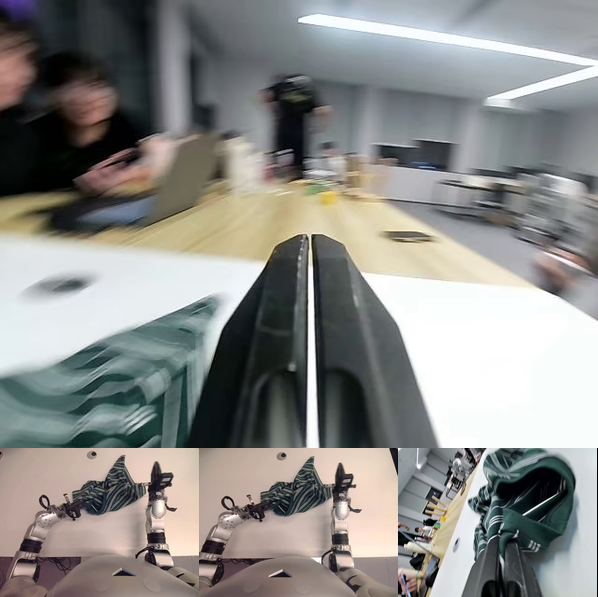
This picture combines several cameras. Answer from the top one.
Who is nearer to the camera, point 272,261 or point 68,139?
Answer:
point 272,261
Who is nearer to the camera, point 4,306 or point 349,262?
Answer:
point 349,262
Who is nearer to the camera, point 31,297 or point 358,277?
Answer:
point 358,277
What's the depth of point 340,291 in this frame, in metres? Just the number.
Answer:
0.067
